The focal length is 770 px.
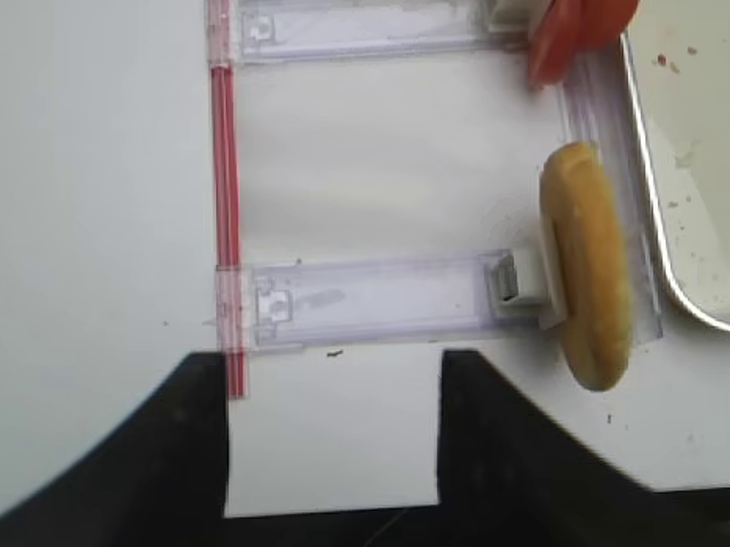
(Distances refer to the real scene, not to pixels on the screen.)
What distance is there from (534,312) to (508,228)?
4.0cm

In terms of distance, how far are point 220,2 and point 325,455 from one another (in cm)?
21.9

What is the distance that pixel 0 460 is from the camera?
1.061ft

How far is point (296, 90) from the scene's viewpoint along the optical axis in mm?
359

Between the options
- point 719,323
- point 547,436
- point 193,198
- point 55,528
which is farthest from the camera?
point 193,198

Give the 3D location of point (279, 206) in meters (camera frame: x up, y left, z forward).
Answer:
(0.031, 0.039, 0.348)

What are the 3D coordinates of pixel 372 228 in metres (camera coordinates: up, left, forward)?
(0.021, -0.003, 0.348)

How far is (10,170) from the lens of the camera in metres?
0.346

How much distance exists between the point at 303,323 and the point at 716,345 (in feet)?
0.590

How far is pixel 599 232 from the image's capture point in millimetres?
250

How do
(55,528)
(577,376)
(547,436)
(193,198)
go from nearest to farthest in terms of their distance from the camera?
(55,528) < (547,436) < (577,376) < (193,198)

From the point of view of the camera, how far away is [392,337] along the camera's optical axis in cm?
33.9

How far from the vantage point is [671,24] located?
0.371 metres

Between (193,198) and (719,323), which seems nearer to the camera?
(719,323)

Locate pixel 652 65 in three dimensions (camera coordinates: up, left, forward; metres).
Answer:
(0.099, -0.136, 0.367)

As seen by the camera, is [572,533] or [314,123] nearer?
[572,533]

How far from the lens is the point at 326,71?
0.361 m

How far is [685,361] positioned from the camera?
34.4cm

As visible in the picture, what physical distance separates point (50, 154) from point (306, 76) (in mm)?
124

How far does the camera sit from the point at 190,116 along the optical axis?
0.354 metres

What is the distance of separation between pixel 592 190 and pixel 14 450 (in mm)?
254

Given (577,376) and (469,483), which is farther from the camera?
(577,376)

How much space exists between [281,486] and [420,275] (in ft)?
0.355
